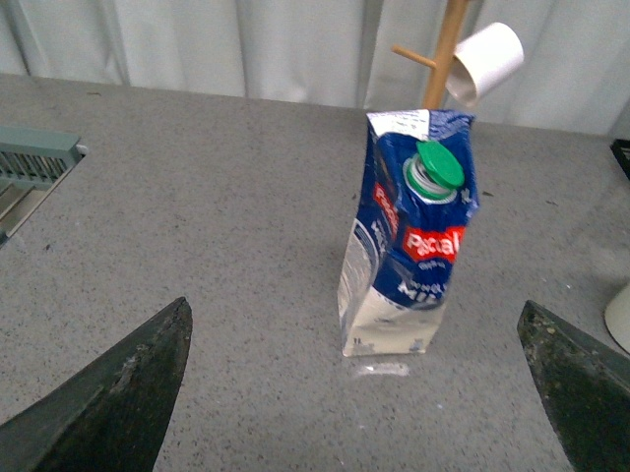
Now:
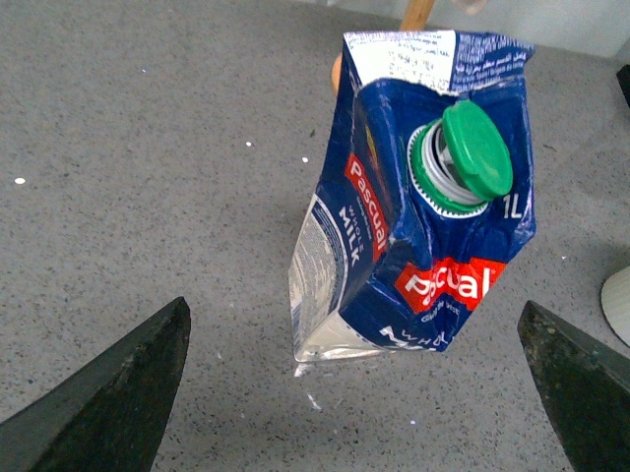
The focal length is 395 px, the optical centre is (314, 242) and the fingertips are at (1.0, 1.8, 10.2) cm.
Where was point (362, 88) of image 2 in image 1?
[377, 138]
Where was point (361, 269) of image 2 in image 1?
[385, 253]
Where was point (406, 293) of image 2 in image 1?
[408, 249]
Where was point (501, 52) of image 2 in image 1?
[455, 119]
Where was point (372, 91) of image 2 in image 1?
[382, 139]
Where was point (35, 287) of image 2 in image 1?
[156, 299]
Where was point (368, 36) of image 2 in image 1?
[379, 114]
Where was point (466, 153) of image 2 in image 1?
[429, 163]
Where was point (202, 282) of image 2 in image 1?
[272, 299]
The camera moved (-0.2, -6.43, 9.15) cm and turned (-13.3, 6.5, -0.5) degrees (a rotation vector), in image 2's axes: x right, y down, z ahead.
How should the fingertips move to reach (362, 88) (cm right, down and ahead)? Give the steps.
In image 1: (377, 138)
Lens distortion: small
Corrected for the turn = (377, 138) rotated by (13.3, -6.5, 0.5) degrees = (337, 34)
Parallax in y = 34 - 88 = -54 px
Pixels from centre = 34 - 242 = -208 px
Depth = (focal length · move down - pixels from centre · move ahead) / parallax = (395 · (-6.43) - (-208) · 9.15) / (-54) = (-2539.85 - (-1903.2)) / (-54) = -636.65 / (-54) = 11.8 cm
Right of the camera = (x - centre x) · depth / focal length = (362 - 314) · 11.8 / 395 = 1.4 cm
Down from the camera = (y - centre y) · depth / focal length = (88 - 242) · 11.8 / 395 = -4.6 cm
Offset = (right, down, depth) - fingertips = (1.4, -4.6, 11.8) - (1.0, 1.8, 10.2) = (0.4, -6.4, 1.6) cm
Between the fingers? no
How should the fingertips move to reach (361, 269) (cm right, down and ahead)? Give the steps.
In image 1: (385, 253)
Lens distortion: small
Corrected for the turn = (385, 253) rotated by (13.3, -6.5, 0.5) degrees = (341, 161)
Parallax in y = 161 - 269 = -108 px
Pixels from centre = 161 - 242 = -81 px
Depth = (focal length · move down - pixels from centre · move ahead) / parallax = (395 · (-6.43) - (-81) · 9.15) / (-108) = (-2539.85 - (-741.15)) / (-108) = -1798.7 / (-108) = 16.7 cm
Right of the camera = (x - centre x) · depth / focal length = (361 - 314) · 16.7 / 395 = 2.0 cm
Down from the camera = (y - centre y) · depth / focal length = (269 - 242) · 16.7 / 395 = 1.1 cm
Offset = (right, down, depth) - fingertips = (2.0, 1.1, 16.7) - (1.0, 1.8, 10.2) = (1.0, -0.7, 6.5) cm
Between the fingers? no
